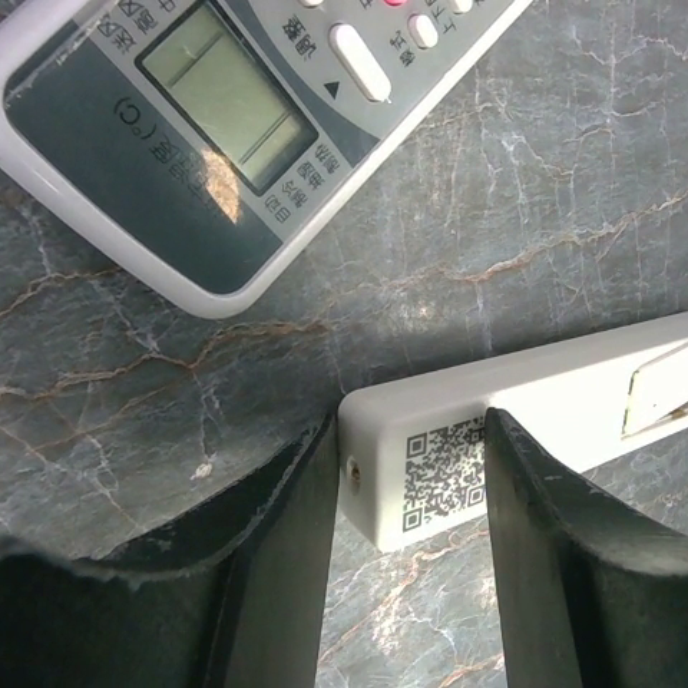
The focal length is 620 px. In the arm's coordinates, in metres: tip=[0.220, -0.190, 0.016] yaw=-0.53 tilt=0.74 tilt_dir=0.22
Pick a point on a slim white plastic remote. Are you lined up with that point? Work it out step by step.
Slim white plastic remote: pixel (602, 390)
Spot straight below the gripper: (408, 423)
Gap right in the picture ≈ 0.061 m
Gap up in the picture ≈ -0.006 m, ignoring height (the point only appears above the landing spot because of the viewpoint)
Picture right, in the arm's axes = (cos(yaw), sin(yaw)) = (cos(-0.53), sin(-0.53)) = (0.863, -0.506)
Picture up, in the arm's axes = (-sin(yaw), cos(yaw)) = (0.506, 0.863)
Move = gap right × picture right + gap up × picture up = 0.061 × (0.863, -0.506) + (-0.006) × (0.506, 0.863) = (0.050, -0.036) m
New position = tip + move = (0.220, -0.190) + (0.050, -0.036) = (0.270, -0.226) m
Length of the move = √(0.050² + (-0.036)²) = 0.062 m
Lined up (within 0.02 m)? 0.062 ≥ 0.02, so no
